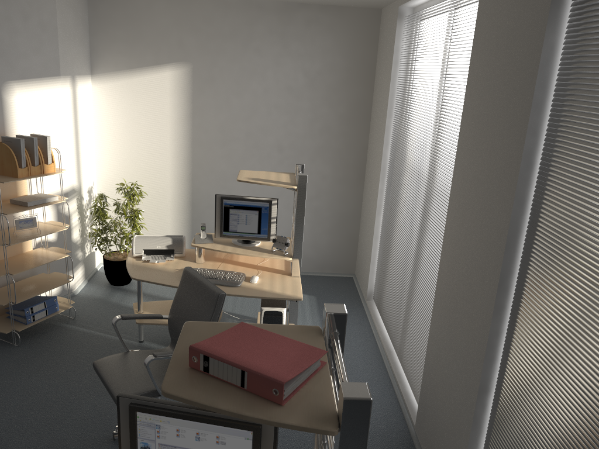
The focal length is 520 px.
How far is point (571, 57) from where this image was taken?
2.00m

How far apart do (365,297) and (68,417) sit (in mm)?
3084

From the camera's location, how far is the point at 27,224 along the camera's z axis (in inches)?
170

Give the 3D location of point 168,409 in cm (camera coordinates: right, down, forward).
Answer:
(-41, 57, 161)

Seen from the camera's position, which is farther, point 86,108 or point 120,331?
point 86,108

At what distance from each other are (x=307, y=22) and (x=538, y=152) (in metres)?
3.77

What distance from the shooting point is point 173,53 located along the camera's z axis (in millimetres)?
5422

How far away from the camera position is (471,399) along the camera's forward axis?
2617 mm

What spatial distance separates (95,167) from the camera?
5.71 meters

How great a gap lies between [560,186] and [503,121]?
20.0 inches

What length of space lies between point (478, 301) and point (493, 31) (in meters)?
1.34

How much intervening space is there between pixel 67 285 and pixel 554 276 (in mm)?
4099

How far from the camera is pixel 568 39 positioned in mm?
2031

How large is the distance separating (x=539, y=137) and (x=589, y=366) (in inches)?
37.2

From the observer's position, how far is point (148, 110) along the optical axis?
5.58 m

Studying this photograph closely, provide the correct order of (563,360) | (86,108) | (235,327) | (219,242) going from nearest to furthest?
(235,327) < (563,360) < (219,242) < (86,108)

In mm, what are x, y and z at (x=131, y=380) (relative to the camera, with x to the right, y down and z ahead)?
(-972, 901, 2999)

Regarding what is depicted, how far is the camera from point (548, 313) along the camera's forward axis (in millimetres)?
2070

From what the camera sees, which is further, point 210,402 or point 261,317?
point 261,317

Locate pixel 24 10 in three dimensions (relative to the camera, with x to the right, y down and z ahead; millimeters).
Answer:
(-2252, -1758, 4254)

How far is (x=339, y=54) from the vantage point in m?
5.49

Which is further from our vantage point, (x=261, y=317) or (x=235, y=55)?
(x=235, y=55)

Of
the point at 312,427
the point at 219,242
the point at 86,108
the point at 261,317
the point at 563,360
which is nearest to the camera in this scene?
the point at 312,427
